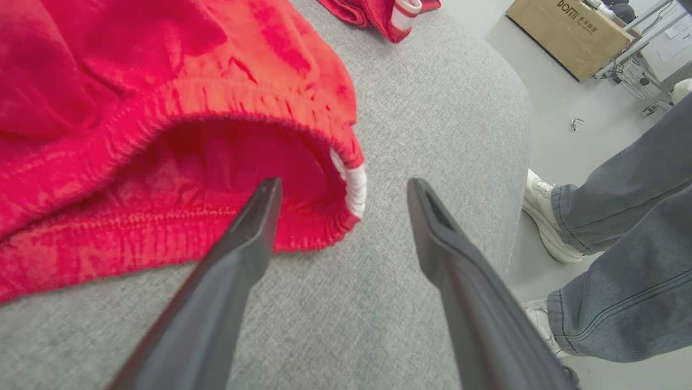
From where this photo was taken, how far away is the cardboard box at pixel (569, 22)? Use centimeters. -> Its depth is about 180.2 cm.
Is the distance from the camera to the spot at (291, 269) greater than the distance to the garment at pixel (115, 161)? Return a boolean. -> true
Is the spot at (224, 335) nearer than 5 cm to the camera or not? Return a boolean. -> false
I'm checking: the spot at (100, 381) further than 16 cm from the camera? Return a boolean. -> false
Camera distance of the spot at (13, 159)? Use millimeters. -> The depth is 73 mm.
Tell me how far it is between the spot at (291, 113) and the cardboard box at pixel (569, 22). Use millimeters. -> ~2404 mm
